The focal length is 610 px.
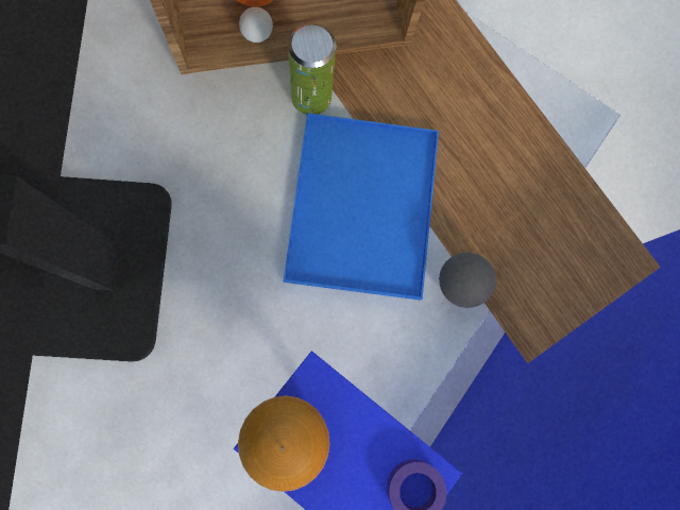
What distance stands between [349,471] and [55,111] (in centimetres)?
44.5

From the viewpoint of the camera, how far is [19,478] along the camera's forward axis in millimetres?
694

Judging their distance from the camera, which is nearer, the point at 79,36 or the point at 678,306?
the point at 79,36

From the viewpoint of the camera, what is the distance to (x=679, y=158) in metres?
1.68

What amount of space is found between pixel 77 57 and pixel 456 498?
0.93m

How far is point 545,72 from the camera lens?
82.6 centimetres

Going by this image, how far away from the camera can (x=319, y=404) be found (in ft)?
1.83

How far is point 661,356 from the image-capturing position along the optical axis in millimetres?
775

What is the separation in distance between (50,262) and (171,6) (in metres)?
0.35

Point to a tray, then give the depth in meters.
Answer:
(362, 207), 0.773 meters

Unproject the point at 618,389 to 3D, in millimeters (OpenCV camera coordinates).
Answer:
(373, 180, 820)

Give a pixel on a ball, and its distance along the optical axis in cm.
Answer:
[255,24], 76.1 cm

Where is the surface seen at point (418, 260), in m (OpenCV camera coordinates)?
(0.098, 0.007, 0.764)

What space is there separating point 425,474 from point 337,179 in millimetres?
387

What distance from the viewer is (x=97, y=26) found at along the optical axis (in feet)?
2.64

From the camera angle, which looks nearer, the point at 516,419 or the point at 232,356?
the point at 232,356

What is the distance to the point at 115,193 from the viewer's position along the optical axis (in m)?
0.75

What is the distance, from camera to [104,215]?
74.6cm

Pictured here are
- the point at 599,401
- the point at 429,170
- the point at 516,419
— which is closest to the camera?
the point at 429,170

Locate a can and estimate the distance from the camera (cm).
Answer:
(311, 68), 67.0 cm
